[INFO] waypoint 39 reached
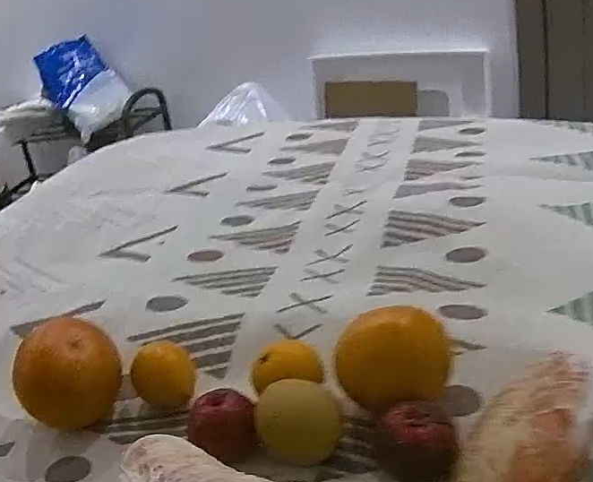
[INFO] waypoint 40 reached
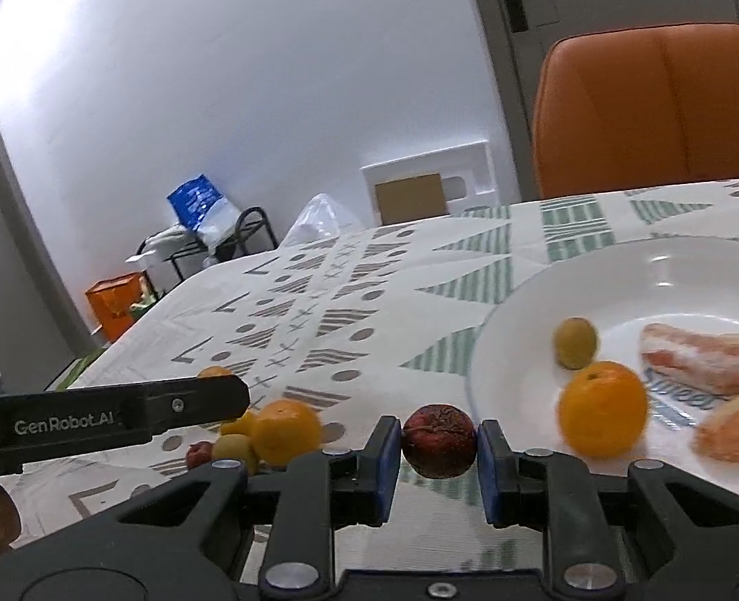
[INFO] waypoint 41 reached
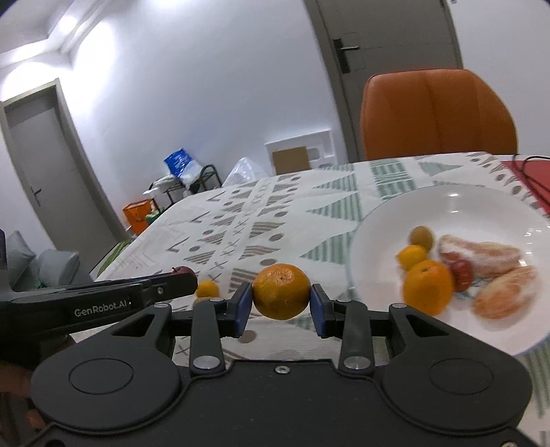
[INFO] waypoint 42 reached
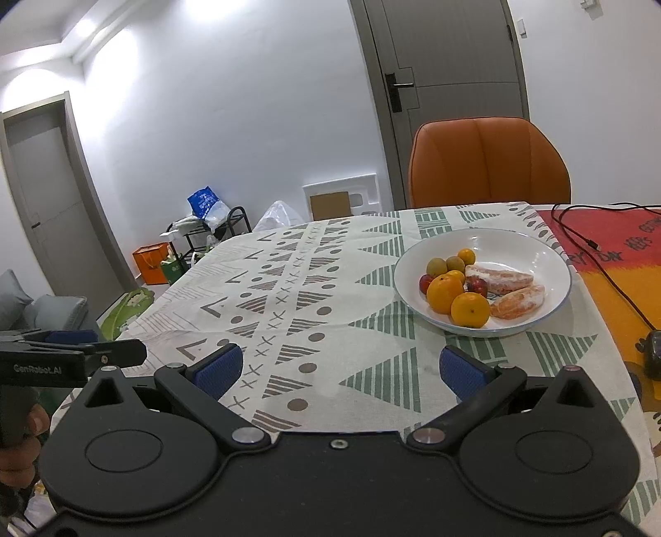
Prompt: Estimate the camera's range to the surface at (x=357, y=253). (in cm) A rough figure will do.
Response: 48

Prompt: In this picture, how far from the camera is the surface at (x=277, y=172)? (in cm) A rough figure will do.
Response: 186

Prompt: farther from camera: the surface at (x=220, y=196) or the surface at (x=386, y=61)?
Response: surface at (x=220, y=196)

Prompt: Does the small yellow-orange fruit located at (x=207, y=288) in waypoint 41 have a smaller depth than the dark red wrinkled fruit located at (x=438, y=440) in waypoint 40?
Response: no

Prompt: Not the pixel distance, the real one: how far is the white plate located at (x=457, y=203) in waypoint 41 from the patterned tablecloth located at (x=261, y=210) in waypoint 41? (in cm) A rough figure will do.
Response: 28

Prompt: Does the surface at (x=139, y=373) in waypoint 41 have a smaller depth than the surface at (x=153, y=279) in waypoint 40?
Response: yes

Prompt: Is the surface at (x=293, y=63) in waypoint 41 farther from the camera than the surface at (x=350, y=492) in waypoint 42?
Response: yes

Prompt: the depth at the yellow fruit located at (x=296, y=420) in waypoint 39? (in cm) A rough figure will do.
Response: 19

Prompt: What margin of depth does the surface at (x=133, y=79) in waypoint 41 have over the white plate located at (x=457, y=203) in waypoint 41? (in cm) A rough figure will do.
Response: 138

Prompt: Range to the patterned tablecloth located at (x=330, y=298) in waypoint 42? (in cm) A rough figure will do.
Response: 39

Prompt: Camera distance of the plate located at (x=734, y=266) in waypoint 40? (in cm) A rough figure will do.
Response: 24

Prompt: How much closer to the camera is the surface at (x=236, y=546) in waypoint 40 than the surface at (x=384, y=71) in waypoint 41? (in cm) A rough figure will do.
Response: 117

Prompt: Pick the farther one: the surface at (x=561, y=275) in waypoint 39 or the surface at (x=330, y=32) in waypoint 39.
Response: surface at (x=330, y=32) in waypoint 39

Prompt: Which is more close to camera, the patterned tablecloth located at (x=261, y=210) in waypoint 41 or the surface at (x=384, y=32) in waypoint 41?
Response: patterned tablecloth located at (x=261, y=210) in waypoint 41

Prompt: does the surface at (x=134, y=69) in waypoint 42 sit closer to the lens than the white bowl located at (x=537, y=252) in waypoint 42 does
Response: no

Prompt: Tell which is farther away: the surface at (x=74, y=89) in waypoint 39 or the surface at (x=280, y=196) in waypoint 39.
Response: surface at (x=74, y=89) in waypoint 39

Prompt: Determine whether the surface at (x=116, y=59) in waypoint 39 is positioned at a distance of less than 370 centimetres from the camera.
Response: yes

